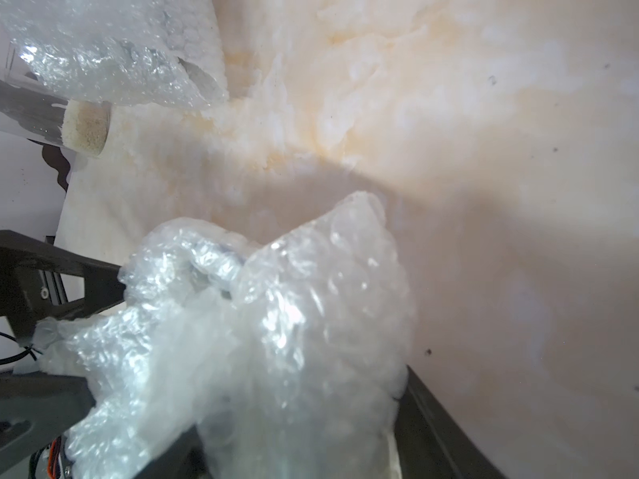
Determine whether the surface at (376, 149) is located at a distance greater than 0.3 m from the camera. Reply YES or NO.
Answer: NO
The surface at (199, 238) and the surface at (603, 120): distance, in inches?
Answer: 5.4 in
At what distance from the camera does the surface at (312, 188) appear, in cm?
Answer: 14.4 cm
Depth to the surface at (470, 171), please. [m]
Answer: 0.102 m
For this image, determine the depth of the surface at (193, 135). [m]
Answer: 0.223 m
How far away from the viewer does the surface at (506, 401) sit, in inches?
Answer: 3.6 in
